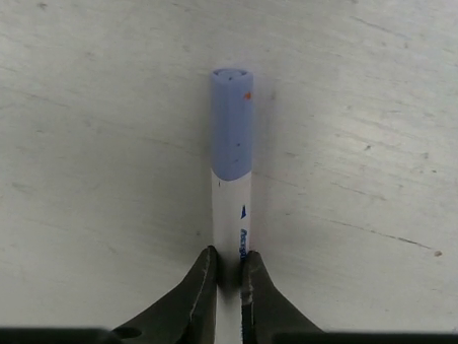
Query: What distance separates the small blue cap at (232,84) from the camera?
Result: From the lens, the small blue cap at (232,84) is about 11.4 cm away.
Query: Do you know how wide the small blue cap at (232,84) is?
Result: Measured across, the small blue cap at (232,84) comes to 1.2 cm.
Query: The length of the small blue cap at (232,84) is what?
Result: From one end to the other, the small blue cap at (232,84) is roughly 3.4 cm.
